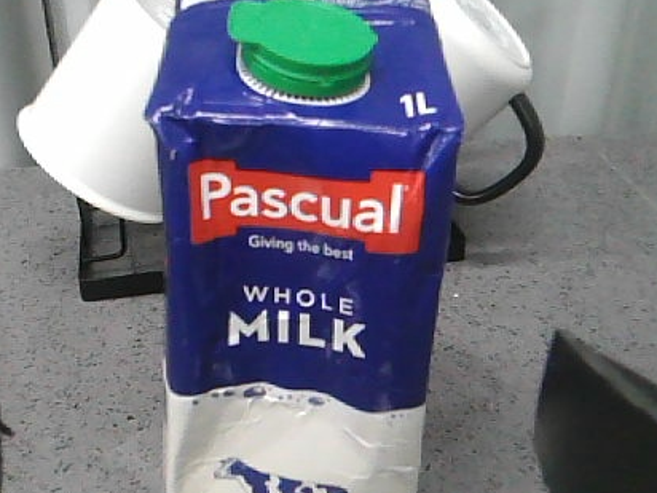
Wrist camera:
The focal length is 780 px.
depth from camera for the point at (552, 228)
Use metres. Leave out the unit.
0.514

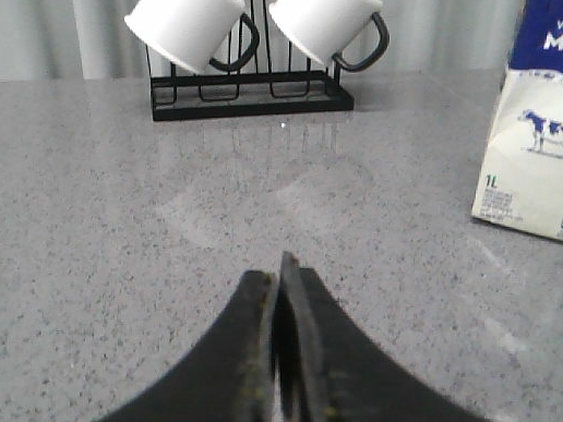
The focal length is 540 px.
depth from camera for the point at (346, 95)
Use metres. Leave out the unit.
0.616

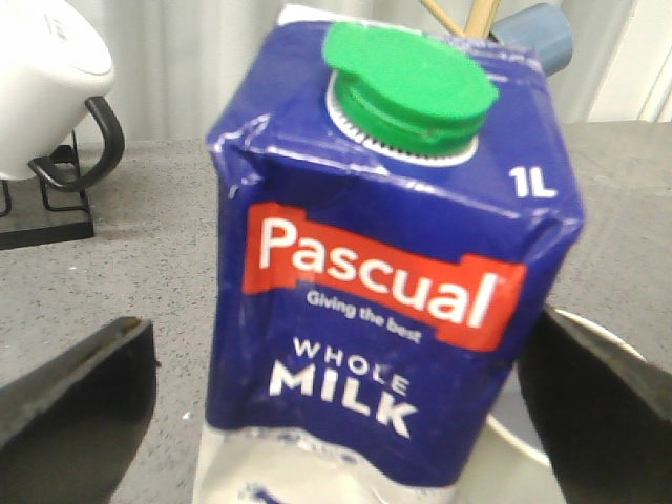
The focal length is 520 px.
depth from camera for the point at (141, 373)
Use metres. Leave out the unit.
0.097

